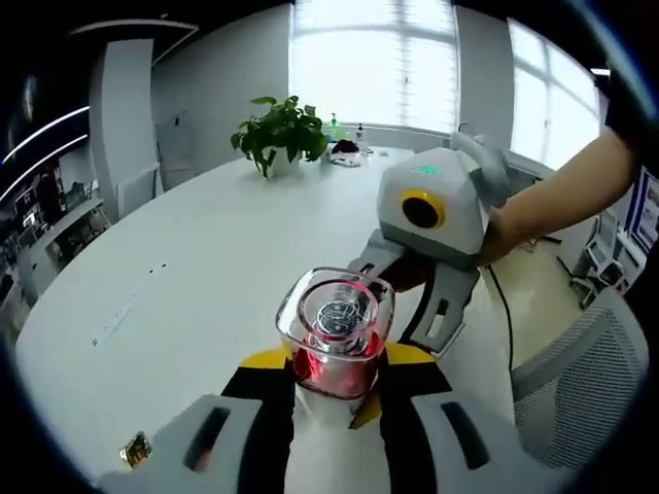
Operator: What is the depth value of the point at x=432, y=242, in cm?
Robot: 13.1 cm.
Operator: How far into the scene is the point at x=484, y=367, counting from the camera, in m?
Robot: Somewhere near 0.185 m.
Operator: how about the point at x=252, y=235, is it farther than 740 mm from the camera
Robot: No
